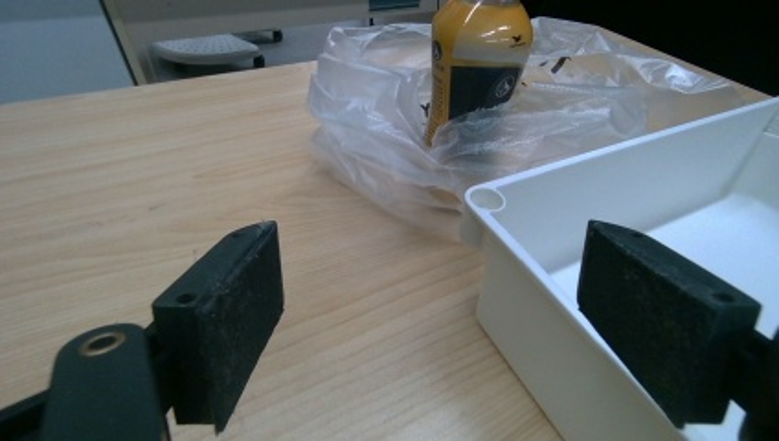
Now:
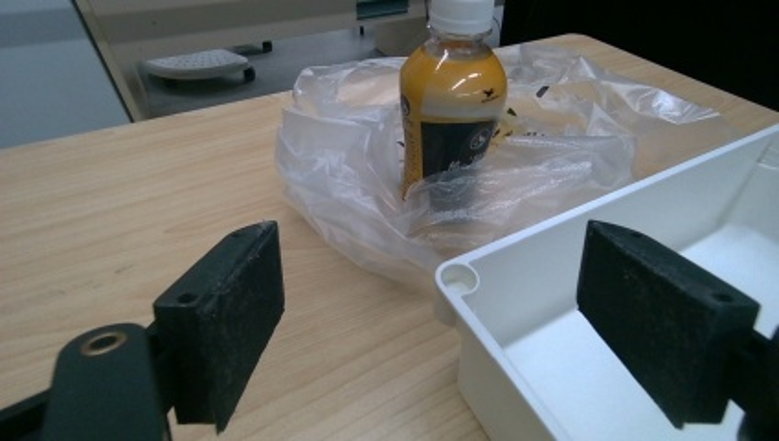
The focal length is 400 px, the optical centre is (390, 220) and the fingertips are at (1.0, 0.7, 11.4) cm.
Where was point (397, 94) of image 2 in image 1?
[425, 50]
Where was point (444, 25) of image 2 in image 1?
out of view
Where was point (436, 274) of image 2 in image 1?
[465, 195]
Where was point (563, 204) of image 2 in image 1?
[583, 146]
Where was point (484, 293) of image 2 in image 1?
[511, 216]
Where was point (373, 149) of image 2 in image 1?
[402, 97]
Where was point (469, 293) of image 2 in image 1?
[497, 210]
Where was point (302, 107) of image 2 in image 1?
[336, 56]
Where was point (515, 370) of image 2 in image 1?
[549, 278]
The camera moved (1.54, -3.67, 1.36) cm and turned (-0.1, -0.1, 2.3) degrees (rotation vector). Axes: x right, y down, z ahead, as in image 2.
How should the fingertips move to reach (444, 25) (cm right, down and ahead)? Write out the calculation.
In image 1: out of view, so can't triangulate
Depth by eye ≈ 18.7 cm
Right of the camera = (x − centre x) × depth / focal length = (444 − 390) × 18.7 / 400 = 2.5 cm
Down from the camera = (y − centre y) × depth / focal length = (25 − 220) × 18.7 / 400 = -9.1 cm
Offset = (right, down, depth) − fingertips = (2.5, -9.1, 18.7) − (1.0, 0.7, 11.4) = (1.5, -9.8, 7.3) cm
Is that point where the fingertips would close? no
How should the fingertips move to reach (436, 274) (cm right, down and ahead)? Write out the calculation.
In image 1: (465, 195)
Lens distortion: small
With the camera's turn undone = (465, 195) rotated by (0.1, 0.1, -2.3) degrees = (465, 191)
Parallax in y = 191 − 274 = -83 px
Pixels from centre = 191 − 220 = -29 px
Depth = (focal length × move down − pixels from centre × move ahead) / parallax = (400 × (-3.67) − (-29) × 1.36) / (-83) = (-1468 − (-39.44)) / (-83) = -1428.56 / (-83) = 17.2 cm
Right of the camera = (x − centre x) × depth / focal length = (436 − 390) × 17.2 / 400 = 2.0 cm
Down from the camera = (y − centre y) × depth / focal length = (274 − 220) × 17.2 / 400 = 2.3 cm
Offset = (right, down, depth) − fingertips = (2.0, 2.3, 17.2) − (1.0, 0.7, 11.4) = (1.0, 1.6, 5.8) cm
Is that point where the fingertips would close? no
